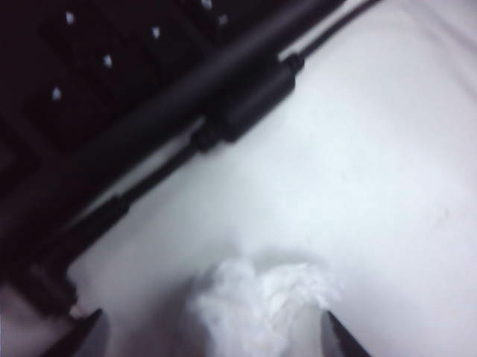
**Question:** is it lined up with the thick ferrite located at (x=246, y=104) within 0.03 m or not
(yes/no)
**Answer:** no

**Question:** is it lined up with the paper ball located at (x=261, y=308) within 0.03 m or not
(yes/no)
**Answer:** yes

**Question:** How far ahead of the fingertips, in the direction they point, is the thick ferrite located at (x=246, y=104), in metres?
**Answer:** 0.046 m

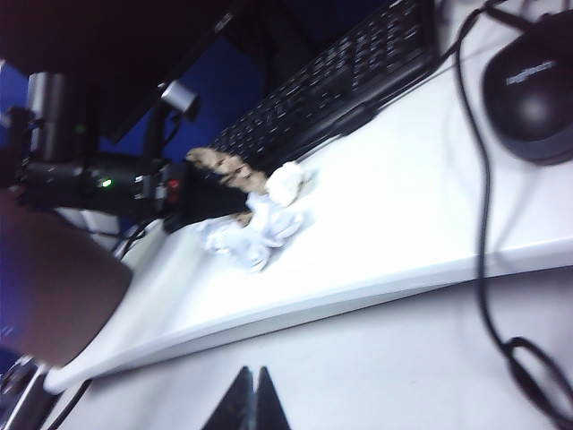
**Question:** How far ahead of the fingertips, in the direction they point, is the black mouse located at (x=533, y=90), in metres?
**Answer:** 0.126 m

